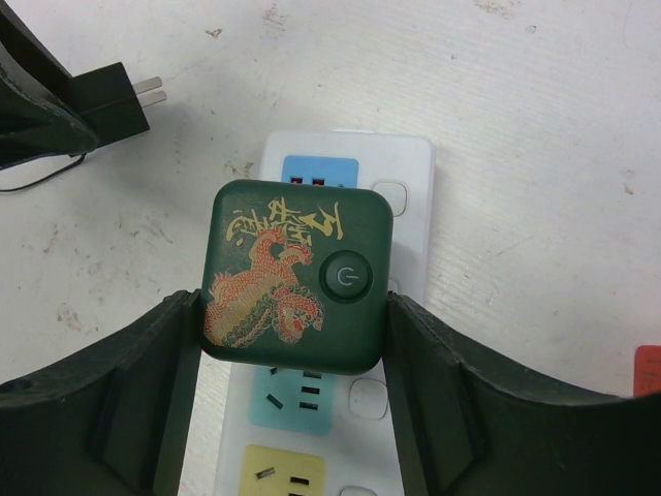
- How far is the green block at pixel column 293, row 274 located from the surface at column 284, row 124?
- 0.140 m.
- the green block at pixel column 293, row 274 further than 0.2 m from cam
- No.
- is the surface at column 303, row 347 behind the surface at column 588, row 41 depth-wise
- No.
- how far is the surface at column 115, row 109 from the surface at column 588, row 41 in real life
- 0.239 m.
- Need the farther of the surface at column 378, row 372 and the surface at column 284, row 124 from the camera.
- The surface at column 284, row 124.
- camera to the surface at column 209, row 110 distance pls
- 0.261 m.
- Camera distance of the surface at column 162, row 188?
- 0.257 m.
